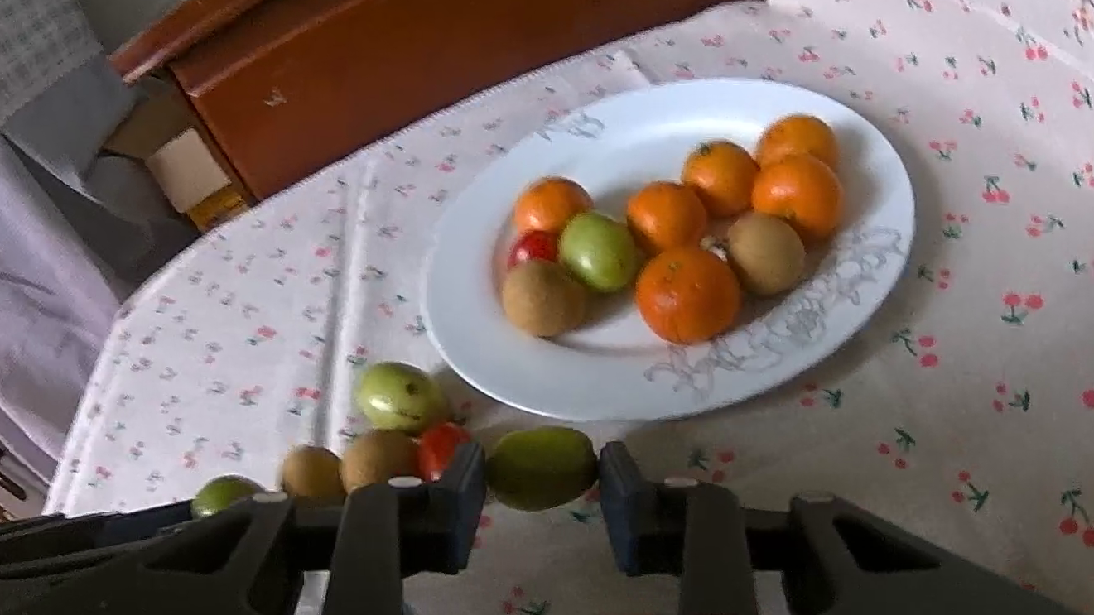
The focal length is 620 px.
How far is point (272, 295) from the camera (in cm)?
34.0
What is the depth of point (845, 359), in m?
0.177
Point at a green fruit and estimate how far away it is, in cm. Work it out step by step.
Pixel: (544, 465)
Opposite edges: (534, 429), (548, 508)
Size in pixels = √((548 - 534)² + (508 - 429)²) = 80 px
True size ≈ 1.8 cm
Distance = focal length × true size / size in pixels = 620 × 1.8 / 80 = 13.9 cm
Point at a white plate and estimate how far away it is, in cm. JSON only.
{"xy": [609, 368], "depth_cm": 19.9}
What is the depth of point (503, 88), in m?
0.404
